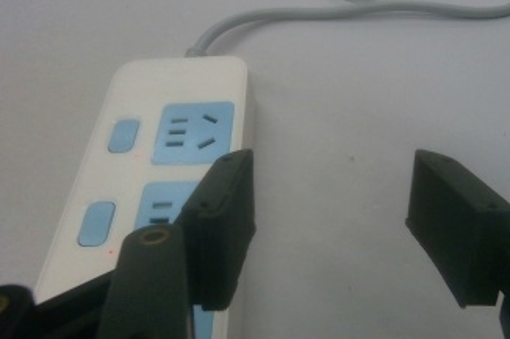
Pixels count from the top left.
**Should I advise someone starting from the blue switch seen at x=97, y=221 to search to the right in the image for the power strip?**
Yes.

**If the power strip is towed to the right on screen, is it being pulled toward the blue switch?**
No.

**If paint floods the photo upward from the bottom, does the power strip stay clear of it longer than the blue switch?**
Yes.

